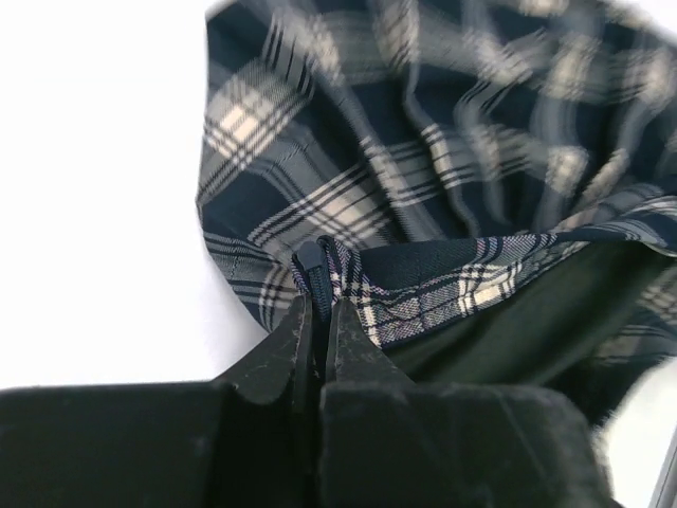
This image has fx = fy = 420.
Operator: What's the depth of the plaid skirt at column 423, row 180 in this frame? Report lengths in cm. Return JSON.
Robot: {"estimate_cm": 23}
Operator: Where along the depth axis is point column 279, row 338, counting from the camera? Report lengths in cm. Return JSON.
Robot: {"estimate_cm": 10}
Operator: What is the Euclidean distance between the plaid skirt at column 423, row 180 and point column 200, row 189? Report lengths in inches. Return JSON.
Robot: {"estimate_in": 5}
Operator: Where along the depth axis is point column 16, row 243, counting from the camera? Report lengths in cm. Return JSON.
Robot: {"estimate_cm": 22}
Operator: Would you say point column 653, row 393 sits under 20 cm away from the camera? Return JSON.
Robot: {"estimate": false}
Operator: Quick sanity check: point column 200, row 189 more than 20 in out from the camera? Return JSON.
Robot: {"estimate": false}
